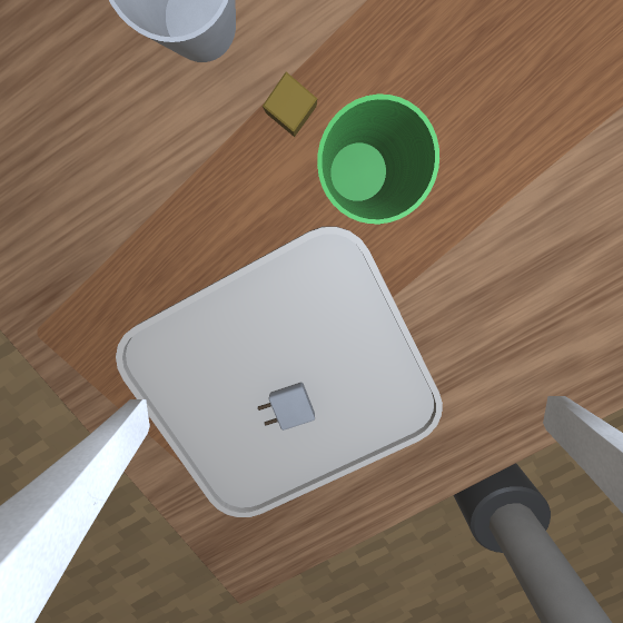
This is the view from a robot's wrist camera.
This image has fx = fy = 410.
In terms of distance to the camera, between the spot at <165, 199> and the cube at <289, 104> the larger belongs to the spot at <165, 199>.
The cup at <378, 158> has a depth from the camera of 37.2 cm.
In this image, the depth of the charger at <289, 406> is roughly 41.9 cm.
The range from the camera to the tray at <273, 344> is 41.8 cm.
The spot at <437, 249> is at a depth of 39.8 cm.
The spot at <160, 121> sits 36.7 cm from the camera.
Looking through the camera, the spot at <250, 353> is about 42.1 cm away.
